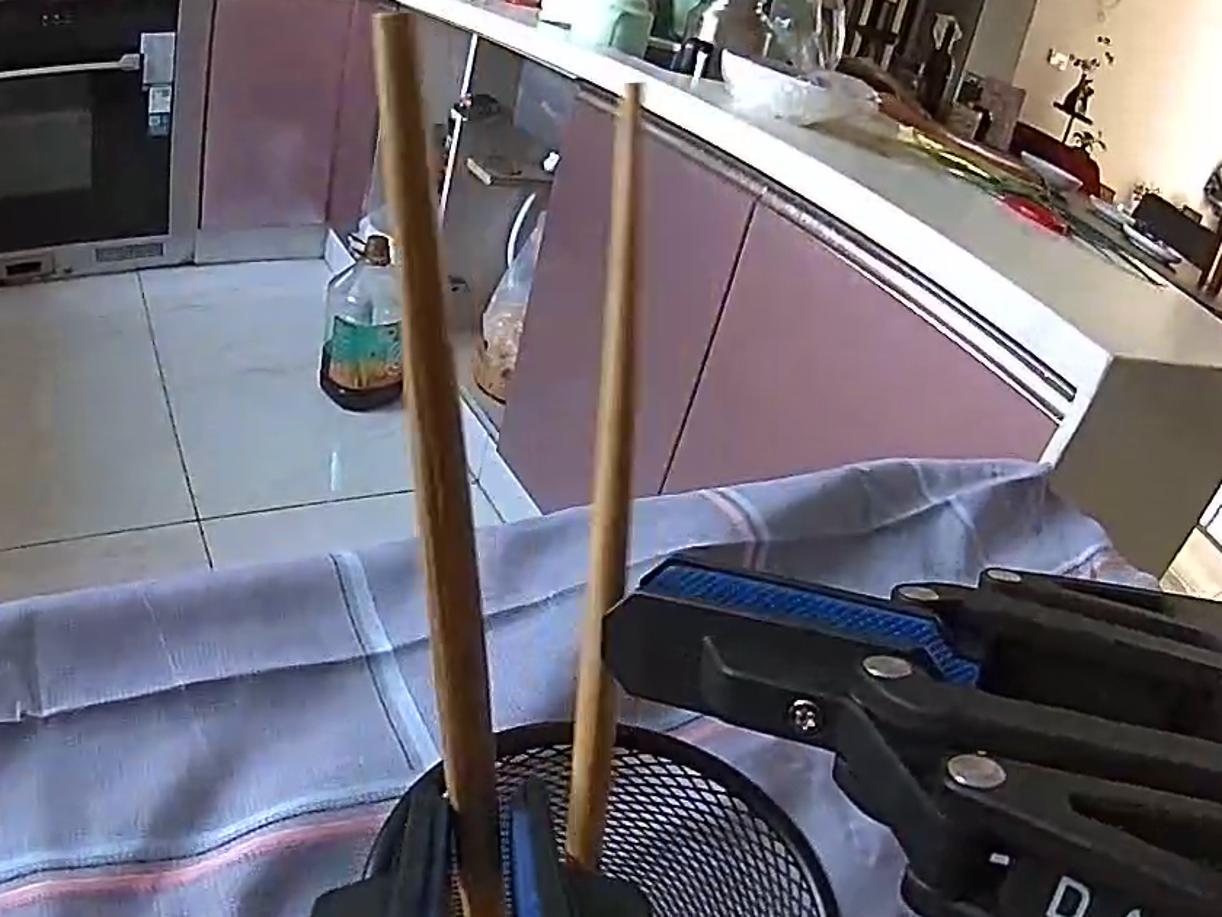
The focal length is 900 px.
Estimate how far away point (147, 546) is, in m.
1.37
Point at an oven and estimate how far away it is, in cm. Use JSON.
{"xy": [31, 117], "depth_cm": 166.6}
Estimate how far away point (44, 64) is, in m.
1.59
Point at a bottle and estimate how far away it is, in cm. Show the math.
Position in the image: (362, 366)
Edge pixels: (361, 237), (361, 411)
Size in pixels = 411 - 237 = 174 px
True size: about 33.7 cm
Depth = focal length * true size / size in pixels = 900 * 33.7 / 174 = 174.3 cm
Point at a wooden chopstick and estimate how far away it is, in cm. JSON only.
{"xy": [588, 661], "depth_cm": 15.1}
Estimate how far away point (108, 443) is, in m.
1.54
